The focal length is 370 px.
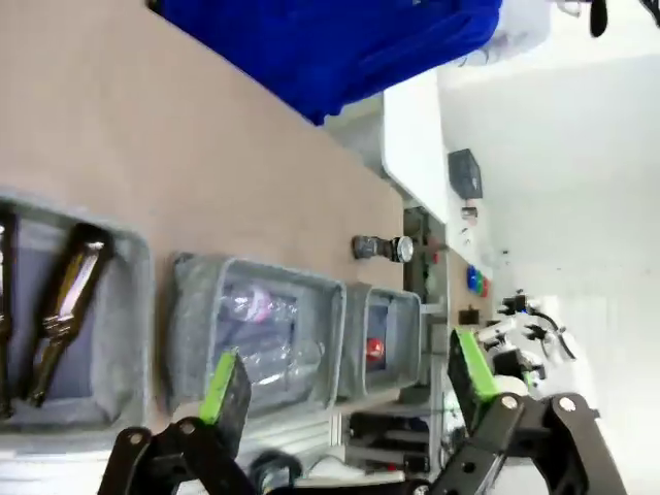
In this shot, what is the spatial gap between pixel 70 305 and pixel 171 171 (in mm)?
241

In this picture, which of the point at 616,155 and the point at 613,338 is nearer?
the point at 616,155

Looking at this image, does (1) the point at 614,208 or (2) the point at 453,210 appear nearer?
(2) the point at 453,210

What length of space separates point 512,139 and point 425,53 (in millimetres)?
1910

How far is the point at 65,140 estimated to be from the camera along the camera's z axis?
34.4cm

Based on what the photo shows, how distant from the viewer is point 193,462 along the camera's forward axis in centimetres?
8.5

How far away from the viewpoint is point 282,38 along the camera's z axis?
680mm

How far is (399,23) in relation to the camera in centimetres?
65.0

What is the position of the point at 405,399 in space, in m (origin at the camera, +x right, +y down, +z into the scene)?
(0.408, 0.797, 1.903)

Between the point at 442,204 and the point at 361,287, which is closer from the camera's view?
the point at 361,287

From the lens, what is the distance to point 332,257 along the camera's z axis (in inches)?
30.80

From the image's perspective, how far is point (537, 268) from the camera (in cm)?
297.3

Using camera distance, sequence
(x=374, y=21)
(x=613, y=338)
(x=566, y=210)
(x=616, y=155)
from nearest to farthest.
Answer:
1. (x=374, y=21)
2. (x=616, y=155)
3. (x=613, y=338)
4. (x=566, y=210)

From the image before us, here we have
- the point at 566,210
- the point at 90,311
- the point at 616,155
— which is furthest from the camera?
the point at 566,210

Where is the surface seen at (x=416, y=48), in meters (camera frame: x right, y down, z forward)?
(0.190, -0.454, 0.732)

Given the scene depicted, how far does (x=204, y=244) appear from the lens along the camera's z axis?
0.51 meters

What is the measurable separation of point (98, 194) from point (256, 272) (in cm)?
23.6

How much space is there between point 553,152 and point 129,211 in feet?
9.23

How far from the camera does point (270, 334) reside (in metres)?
0.59

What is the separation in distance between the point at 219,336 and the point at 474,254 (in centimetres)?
206.2

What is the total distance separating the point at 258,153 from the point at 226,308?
0.27 m

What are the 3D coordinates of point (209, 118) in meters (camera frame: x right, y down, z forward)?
(-0.188, -0.210, 0.536)

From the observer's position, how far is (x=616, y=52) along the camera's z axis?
1424 mm
